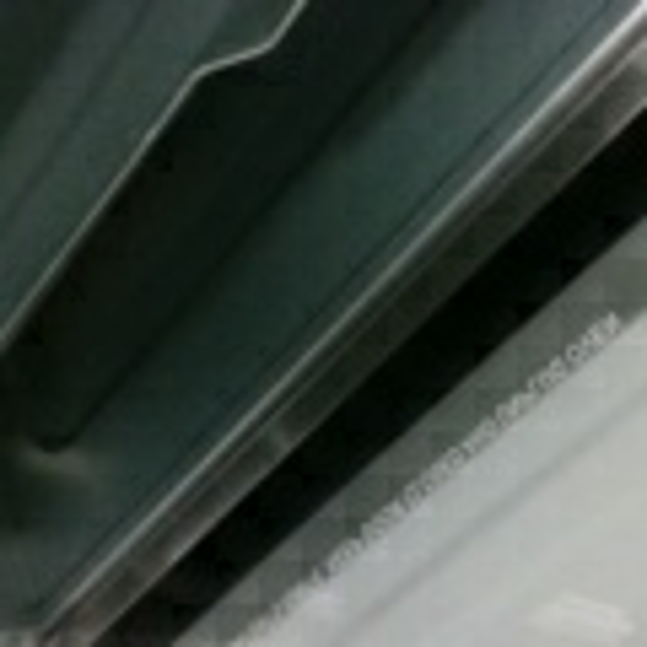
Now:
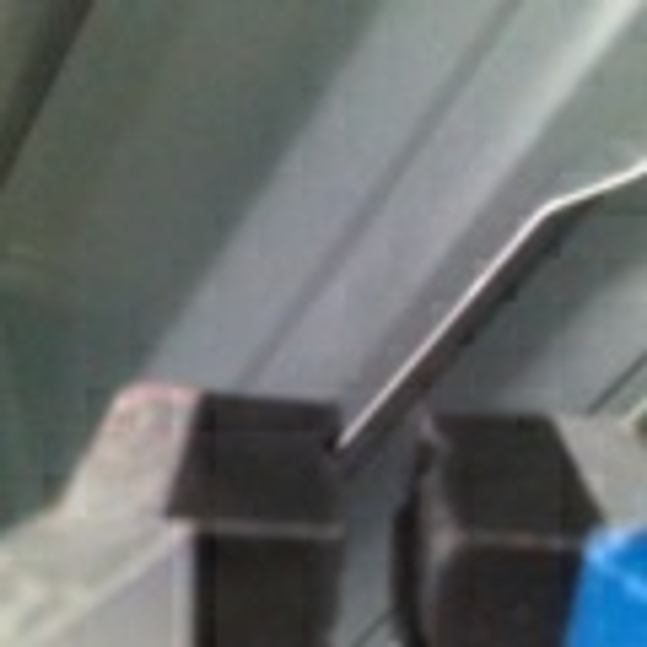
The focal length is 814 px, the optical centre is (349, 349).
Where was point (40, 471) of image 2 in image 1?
out of view
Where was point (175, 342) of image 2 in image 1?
out of view
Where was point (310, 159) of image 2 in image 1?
[80, 59]
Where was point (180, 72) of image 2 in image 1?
out of view
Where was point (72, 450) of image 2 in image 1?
out of view
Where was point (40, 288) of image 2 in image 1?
out of view
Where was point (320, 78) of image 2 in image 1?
out of view
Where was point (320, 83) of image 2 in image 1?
out of view
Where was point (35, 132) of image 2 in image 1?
out of view
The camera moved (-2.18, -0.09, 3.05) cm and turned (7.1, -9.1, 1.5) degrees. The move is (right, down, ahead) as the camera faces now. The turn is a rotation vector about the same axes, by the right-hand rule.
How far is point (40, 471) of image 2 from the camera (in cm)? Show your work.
Match in image 1: out of view, so can't triangulate
Depth by eye ≈ 21.0 cm
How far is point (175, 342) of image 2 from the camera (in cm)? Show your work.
Match in image 1: out of view, so can't triangulate
Depth by eye ≈ 18.2 cm
